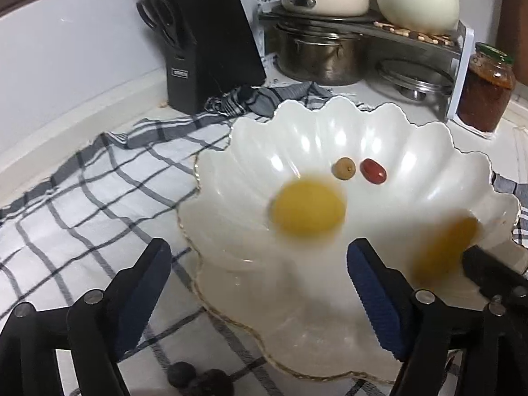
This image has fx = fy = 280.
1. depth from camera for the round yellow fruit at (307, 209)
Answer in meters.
0.249
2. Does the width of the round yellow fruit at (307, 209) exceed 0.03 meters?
yes
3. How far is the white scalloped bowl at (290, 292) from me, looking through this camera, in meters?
0.194
